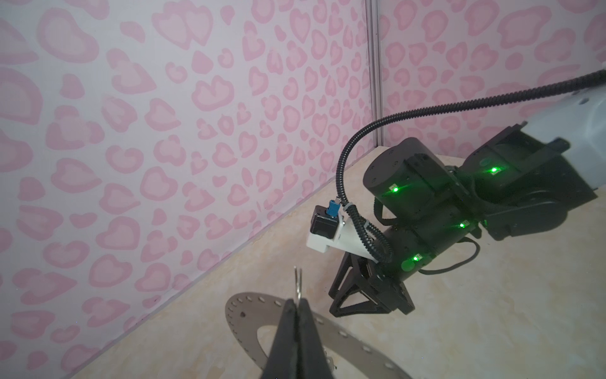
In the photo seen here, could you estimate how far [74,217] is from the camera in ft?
1.302

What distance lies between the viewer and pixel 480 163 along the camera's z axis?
0.227m

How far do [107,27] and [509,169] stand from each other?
60.7 cm

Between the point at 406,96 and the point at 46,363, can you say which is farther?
the point at 406,96

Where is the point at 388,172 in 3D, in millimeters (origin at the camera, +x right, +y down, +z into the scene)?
(99, -17, 224)

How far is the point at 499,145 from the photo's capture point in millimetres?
222

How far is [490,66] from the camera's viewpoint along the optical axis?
57.9cm

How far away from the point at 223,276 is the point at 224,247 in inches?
3.50

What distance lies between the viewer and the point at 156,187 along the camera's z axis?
0.467 m

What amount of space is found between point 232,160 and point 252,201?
0.131 meters

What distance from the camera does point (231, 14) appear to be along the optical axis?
1.583 ft

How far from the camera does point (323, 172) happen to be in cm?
78.2

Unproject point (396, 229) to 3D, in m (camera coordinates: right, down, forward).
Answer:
(0.125, 0.046, 0.261)

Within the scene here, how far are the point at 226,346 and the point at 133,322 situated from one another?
275 mm

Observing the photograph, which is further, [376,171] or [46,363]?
[46,363]

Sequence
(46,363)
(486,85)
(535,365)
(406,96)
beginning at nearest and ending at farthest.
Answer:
(535,365) < (46,363) < (486,85) < (406,96)

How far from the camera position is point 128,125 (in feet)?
1.363
